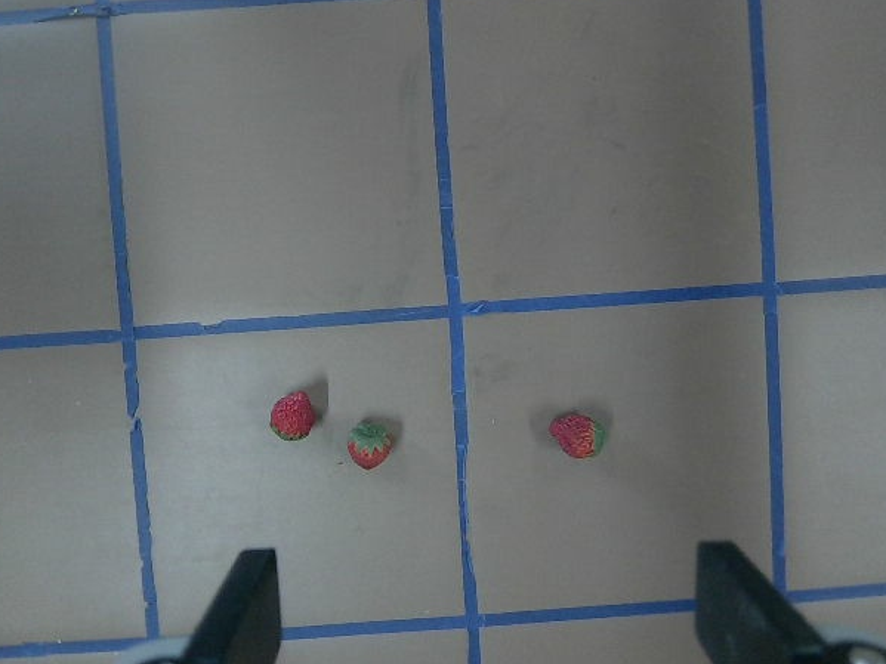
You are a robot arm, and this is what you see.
The Euclidean distance from the gripper fingertips to the strawberry @ <372, 444> is 13.2in.
